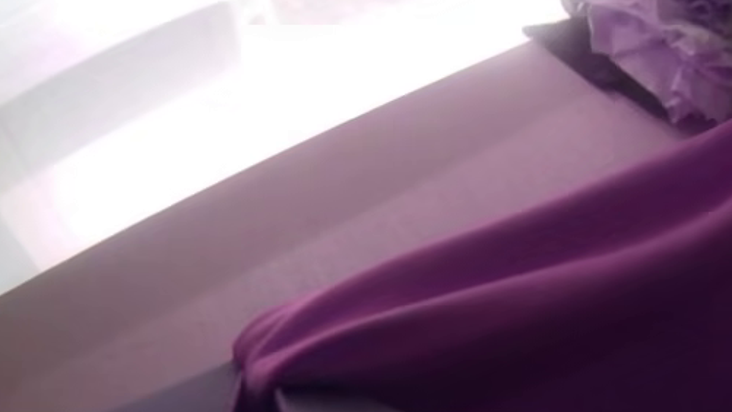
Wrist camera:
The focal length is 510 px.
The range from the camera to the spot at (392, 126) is 532mm.
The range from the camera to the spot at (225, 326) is 366mm.
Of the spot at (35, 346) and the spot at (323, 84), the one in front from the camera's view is the spot at (35, 346).
